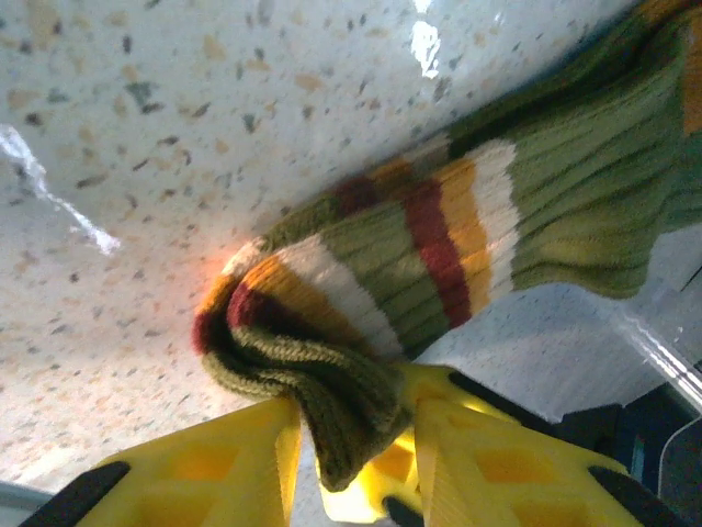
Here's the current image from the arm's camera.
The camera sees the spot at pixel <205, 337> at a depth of 10 cm.
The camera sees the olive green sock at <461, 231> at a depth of 11 cm.
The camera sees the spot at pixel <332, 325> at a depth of 11 cm.
